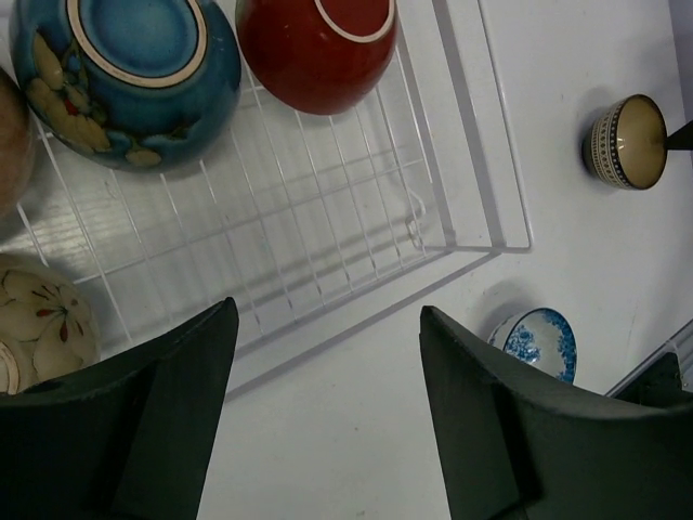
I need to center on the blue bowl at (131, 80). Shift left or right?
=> Left
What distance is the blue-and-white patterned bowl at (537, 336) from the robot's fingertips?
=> 39.7 centimeters
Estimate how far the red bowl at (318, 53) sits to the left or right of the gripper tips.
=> Left: 1.3 centimeters
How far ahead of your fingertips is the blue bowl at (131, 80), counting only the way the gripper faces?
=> 11.2 centimeters
